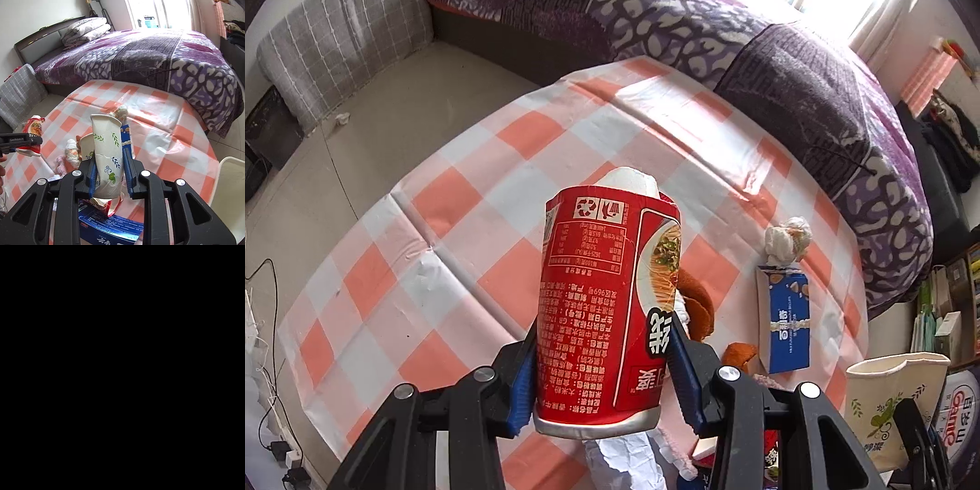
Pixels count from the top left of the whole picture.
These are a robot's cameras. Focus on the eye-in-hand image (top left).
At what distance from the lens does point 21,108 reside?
943 millimetres

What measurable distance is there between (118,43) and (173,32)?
26.15 inches

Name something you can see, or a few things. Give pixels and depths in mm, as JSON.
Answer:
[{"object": "crumpled paper cup", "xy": [109, 156], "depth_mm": 96}]

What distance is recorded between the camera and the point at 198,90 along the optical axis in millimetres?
325

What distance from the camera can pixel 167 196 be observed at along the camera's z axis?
2.61 inches

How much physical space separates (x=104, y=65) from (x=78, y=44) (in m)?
1.309

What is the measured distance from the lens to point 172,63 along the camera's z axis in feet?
1.152

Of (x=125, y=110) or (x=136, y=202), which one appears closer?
(x=136, y=202)

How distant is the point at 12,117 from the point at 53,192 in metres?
1.440

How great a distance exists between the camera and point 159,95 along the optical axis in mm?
371

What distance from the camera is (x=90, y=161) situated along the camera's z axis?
0.311 feet

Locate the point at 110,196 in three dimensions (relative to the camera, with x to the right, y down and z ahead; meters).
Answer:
(-0.009, 0.067, 0.090)

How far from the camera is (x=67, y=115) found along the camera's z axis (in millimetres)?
393

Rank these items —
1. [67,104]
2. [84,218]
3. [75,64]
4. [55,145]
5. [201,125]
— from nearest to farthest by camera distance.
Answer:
1. [84,218]
2. [55,145]
3. [201,125]
4. [67,104]
5. [75,64]

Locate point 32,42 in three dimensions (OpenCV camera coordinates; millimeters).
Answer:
(-1251, -1164, 979)

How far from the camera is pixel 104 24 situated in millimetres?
1383

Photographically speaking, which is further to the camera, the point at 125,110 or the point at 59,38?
the point at 59,38

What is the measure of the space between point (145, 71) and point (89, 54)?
1.399 ft
